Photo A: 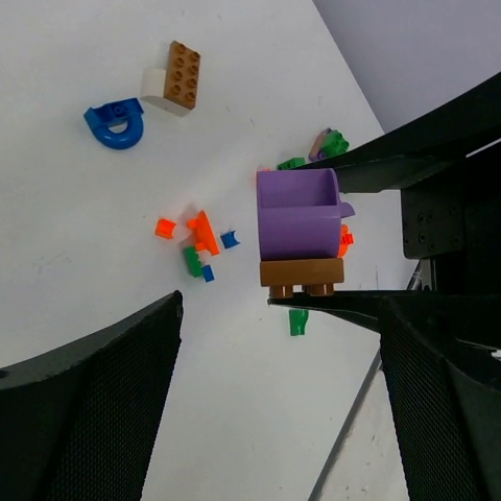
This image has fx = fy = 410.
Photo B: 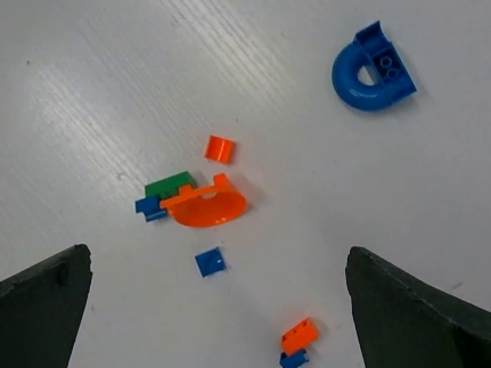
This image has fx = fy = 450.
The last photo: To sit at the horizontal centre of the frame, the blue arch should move left.
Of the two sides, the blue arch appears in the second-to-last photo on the left.
